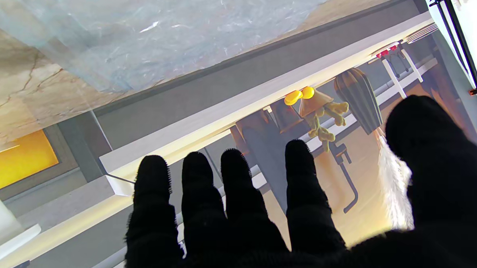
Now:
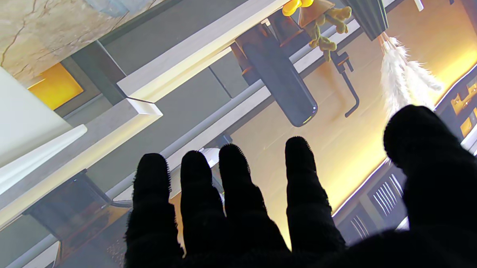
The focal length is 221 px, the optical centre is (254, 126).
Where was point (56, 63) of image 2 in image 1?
[38, 130]
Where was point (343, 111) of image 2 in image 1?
[341, 205]
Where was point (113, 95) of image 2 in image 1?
[91, 170]
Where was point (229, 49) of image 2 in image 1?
[228, 131]
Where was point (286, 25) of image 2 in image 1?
[287, 114]
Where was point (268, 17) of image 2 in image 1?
[270, 105]
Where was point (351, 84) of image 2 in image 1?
[350, 176]
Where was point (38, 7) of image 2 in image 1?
[30, 86]
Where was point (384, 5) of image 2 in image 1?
[378, 103]
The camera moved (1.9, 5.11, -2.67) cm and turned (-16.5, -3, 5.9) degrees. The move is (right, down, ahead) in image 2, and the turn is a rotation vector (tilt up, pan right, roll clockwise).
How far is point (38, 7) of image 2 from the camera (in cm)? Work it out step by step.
Same point in image 1: (30, 86)
Lens distortion: too large to triangulate
Estimated depth ≈ 23.3 cm
